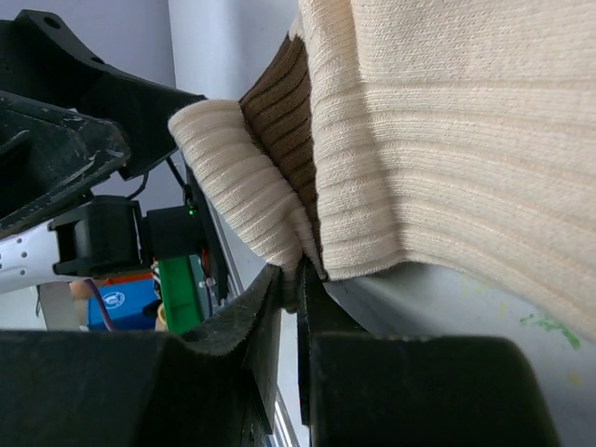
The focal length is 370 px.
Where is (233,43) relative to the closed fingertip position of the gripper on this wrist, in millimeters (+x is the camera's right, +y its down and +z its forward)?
(-38, -124, 66)

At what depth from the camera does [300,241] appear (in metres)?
0.14

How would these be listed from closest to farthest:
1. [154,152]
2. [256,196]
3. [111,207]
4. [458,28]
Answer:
[458,28] < [256,196] < [154,152] < [111,207]

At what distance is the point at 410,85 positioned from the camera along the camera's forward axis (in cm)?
7.2

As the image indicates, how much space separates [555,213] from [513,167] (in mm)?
10

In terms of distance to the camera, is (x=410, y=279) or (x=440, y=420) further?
(x=410, y=279)

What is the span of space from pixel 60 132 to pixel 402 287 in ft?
0.40

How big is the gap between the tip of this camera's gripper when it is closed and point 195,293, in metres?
0.70

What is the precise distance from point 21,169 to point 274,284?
0.10m

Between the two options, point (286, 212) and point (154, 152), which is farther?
point (154, 152)

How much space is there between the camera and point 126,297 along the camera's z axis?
9.182 ft

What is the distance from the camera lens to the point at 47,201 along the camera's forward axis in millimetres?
133

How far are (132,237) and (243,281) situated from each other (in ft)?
0.52

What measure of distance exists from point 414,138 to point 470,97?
0.047 feet

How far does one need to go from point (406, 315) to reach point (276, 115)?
0.08 metres

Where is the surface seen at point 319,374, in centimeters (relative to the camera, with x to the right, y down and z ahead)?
(0.1, 1.3, 3.2)

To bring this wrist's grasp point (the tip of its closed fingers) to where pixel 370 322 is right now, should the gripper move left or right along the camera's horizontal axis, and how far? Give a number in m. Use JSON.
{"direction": "right", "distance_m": 0.027}

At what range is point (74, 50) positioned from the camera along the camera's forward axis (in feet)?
0.64

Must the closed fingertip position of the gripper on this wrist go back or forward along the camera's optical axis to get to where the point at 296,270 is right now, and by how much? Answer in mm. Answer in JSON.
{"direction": "back", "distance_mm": 18}

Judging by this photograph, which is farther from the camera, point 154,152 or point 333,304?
point 154,152

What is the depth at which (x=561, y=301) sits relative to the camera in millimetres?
59

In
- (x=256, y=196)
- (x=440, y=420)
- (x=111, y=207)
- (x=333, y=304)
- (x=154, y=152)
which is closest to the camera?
(x=440, y=420)

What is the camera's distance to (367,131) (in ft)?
0.27

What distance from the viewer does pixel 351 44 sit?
0.08 meters

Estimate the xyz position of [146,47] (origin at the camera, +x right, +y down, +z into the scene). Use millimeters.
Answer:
(-244, -266, 556)

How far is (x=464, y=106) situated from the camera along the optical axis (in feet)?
0.22

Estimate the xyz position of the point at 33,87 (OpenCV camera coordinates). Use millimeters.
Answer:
(-147, -72, 195)
